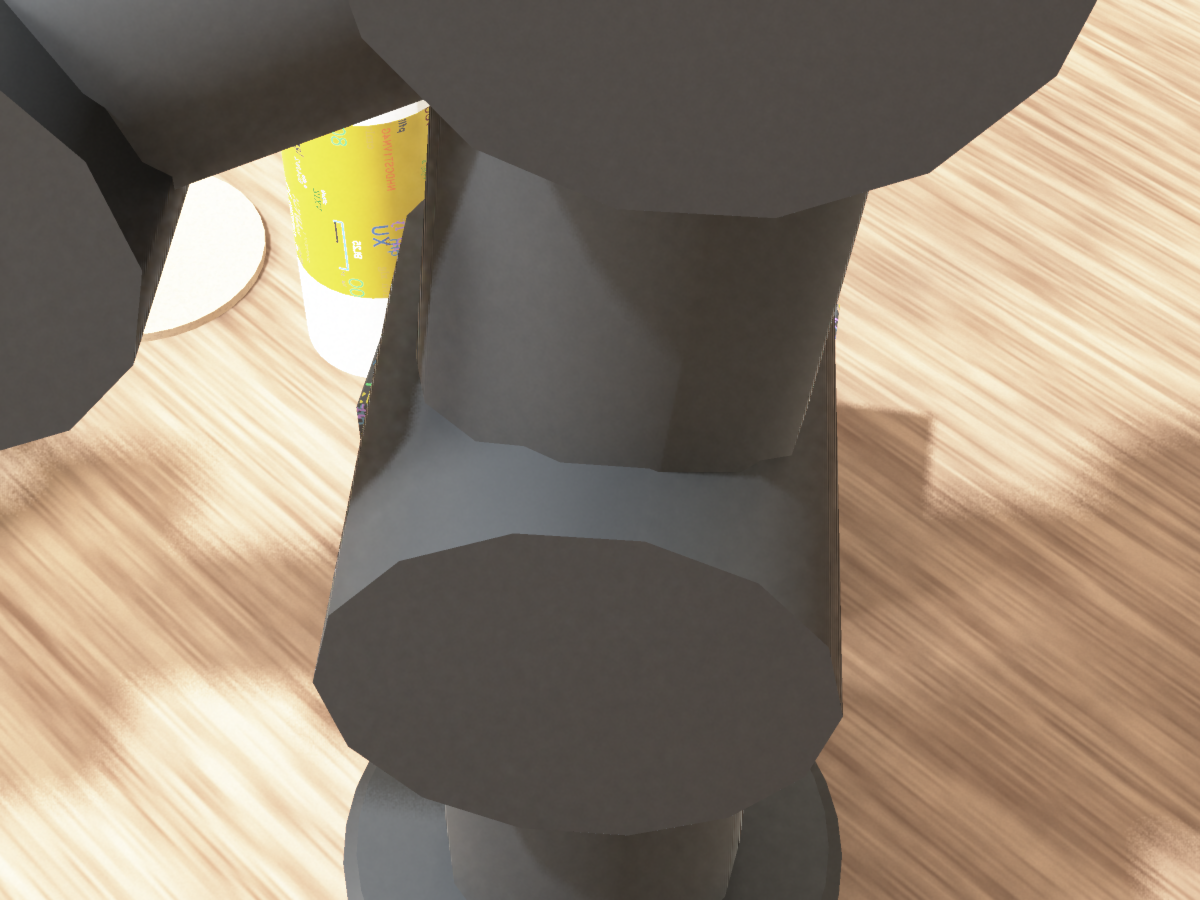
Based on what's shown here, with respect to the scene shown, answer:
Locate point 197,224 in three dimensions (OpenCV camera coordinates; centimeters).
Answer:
(-15.3, -8.6, 73.7)

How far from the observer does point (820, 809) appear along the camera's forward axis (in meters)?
0.535

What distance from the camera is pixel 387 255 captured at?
2.116 feet

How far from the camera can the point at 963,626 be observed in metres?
0.619

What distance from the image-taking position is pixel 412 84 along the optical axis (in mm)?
269

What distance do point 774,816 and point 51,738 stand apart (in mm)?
223

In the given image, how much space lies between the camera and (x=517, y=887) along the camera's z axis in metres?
0.482

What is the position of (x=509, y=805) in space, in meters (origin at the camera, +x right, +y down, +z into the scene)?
(-0.019, 0.076, 0.413)

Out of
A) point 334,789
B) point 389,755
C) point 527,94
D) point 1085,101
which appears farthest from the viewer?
point 1085,101

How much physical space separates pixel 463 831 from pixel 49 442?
0.259m

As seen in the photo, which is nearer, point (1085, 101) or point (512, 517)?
point (512, 517)

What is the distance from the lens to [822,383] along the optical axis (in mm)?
406

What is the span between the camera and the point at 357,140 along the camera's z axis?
23.91 inches

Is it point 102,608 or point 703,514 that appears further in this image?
point 102,608

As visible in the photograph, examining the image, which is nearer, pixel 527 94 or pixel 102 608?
pixel 527 94

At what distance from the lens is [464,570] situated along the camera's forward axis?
1.154ft

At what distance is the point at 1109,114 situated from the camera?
790mm

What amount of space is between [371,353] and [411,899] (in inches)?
8.94

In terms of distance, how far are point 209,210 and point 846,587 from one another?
11.42 inches

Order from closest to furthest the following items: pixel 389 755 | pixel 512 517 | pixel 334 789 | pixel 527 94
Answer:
pixel 527 94 → pixel 512 517 → pixel 389 755 → pixel 334 789

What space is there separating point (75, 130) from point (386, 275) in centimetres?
35.1

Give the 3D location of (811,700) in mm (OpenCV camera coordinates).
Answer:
(41, 49, 376)

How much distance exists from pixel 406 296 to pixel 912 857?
251 mm
